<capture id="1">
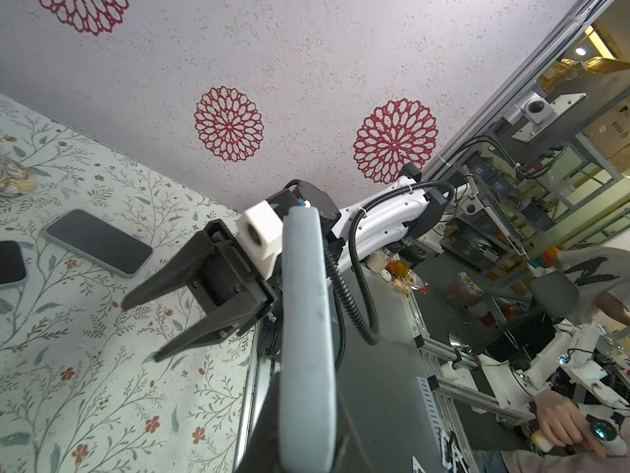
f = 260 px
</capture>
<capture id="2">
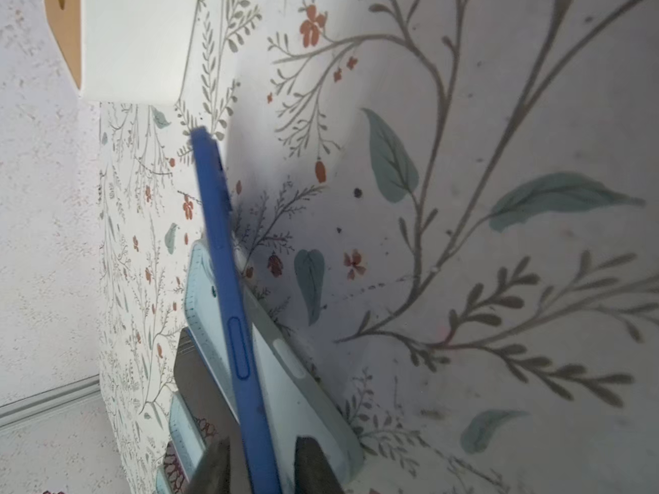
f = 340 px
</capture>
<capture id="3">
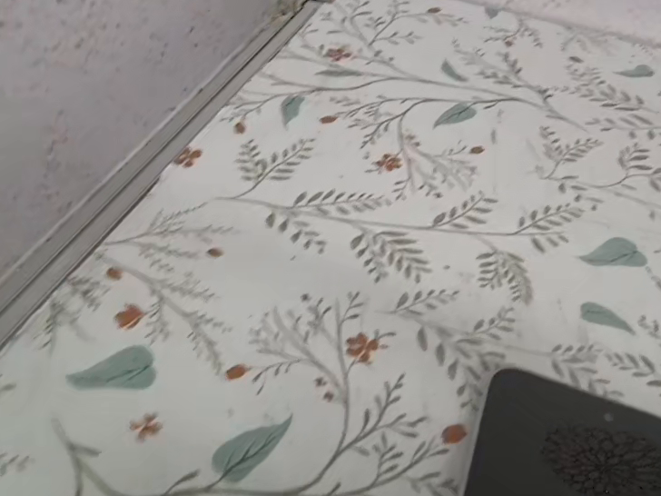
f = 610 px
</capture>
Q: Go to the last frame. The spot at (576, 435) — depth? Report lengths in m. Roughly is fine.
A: ~0.21 m.
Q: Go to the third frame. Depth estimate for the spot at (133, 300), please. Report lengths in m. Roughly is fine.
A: ~0.26 m.
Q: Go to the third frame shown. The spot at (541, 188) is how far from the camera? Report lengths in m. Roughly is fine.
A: ~0.31 m.
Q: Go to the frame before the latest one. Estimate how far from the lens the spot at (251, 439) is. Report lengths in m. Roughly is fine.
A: ~0.08 m.
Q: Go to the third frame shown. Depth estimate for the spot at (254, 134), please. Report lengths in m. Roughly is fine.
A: ~0.33 m.
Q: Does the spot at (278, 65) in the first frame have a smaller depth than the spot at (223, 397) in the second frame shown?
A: No.
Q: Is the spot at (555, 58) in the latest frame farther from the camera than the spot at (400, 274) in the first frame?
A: No.
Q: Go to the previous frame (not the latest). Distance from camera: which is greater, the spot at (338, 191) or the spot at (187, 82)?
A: The spot at (187, 82).
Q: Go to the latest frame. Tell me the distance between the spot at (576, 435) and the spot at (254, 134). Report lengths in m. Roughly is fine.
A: ~0.21 m.
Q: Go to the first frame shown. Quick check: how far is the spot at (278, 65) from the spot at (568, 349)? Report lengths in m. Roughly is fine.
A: ~1.13 m.
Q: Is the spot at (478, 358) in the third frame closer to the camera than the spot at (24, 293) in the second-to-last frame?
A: Yes.
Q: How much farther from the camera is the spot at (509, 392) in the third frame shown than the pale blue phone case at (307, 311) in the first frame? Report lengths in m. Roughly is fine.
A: 0.16 m.
